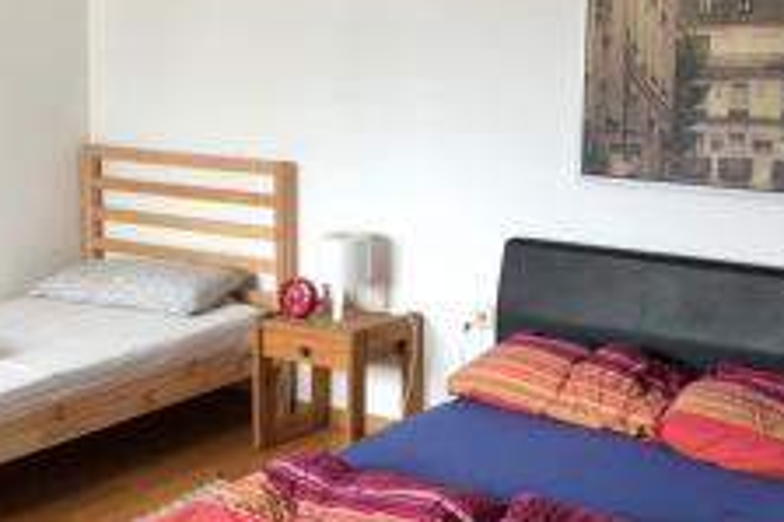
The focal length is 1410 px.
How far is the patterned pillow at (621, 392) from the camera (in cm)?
374.4
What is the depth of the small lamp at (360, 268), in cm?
448.8
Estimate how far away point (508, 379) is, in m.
3.88
